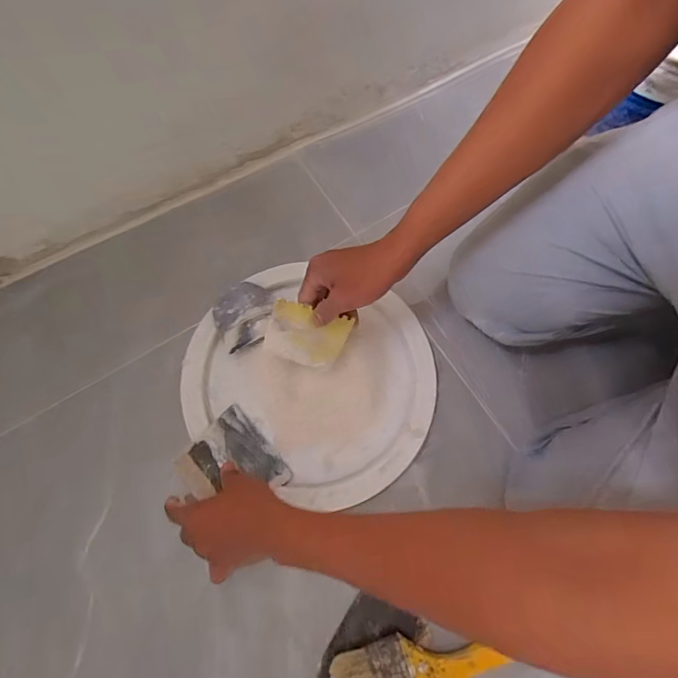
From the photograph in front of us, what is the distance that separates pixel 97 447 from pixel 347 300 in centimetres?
35.1

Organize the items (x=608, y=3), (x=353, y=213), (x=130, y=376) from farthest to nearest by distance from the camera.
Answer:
(x=353, y=213)
(x=130, y=376)
(x=608, y=3)

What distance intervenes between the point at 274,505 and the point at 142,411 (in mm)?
255

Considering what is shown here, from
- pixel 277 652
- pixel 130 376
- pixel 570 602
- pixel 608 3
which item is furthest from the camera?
pixel 130 376

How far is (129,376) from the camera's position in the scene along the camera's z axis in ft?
1.74

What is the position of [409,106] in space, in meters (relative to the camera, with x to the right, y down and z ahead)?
(0.110, -0.364, 0.669)

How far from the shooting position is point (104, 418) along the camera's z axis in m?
0.52

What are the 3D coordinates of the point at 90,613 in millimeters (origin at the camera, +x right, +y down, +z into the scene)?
(-251, 277, 433)

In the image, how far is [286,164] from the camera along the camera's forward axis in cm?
63.1

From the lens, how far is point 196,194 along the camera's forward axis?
60.9 centimetres

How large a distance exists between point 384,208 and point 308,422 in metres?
0.32

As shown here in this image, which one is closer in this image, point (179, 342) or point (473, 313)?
point (473, 313)

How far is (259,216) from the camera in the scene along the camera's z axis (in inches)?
24.16

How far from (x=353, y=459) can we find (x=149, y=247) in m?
0.40

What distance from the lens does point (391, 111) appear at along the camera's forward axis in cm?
66.6

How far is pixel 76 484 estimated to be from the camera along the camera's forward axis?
0.49 metres

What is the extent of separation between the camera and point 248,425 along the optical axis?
505 mm

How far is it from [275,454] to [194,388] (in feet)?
0.41

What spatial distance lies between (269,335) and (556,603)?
344 millimetres

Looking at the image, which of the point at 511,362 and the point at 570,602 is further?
the point at 511,362

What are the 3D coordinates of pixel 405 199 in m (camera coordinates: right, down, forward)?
(0.095, -0.201, 0.613)

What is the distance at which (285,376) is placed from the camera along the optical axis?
0.53m
